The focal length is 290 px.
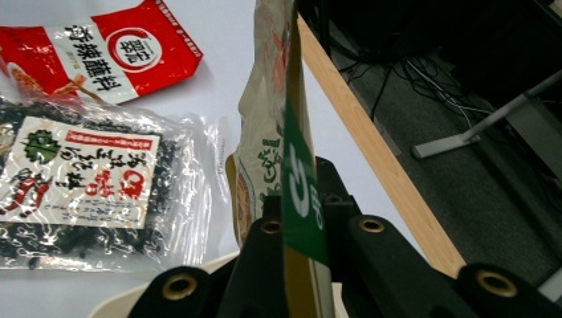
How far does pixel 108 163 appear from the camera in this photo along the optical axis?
284mm

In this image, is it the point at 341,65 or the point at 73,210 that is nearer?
the point at 73,210

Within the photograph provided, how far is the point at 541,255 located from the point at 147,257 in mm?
1811

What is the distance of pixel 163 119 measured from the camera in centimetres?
32.6

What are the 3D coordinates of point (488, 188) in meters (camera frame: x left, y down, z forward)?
(-1.086, 0.156, 1.495)

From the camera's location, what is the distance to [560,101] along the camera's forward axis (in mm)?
1317

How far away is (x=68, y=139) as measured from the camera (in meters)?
0.28

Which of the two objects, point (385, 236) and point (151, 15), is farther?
point (151, 15)

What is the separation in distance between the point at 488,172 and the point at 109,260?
182.2 cm

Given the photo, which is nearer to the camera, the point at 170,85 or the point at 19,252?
the point at 19,252

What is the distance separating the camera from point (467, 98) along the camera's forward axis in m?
1.84

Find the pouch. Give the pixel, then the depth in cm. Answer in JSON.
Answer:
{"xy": [265, 147], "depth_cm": 12.2}

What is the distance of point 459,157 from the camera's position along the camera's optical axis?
5.067 ft

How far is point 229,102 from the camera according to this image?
401 millimetres

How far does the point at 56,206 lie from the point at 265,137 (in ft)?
0.79

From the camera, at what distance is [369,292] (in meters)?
0.06

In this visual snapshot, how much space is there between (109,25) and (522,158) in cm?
215.6

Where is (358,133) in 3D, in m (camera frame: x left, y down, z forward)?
(-0.125, -0.041, 0.462)
